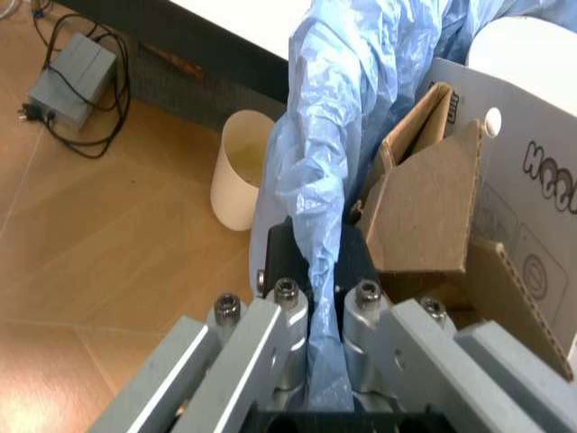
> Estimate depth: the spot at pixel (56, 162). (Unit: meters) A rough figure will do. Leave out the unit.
0.83
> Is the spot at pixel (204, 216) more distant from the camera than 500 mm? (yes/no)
Yes
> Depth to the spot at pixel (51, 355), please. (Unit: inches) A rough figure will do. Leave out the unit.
27
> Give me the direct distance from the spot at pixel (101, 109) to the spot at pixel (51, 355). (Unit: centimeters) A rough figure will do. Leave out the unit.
57
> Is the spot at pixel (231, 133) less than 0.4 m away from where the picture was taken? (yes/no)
No
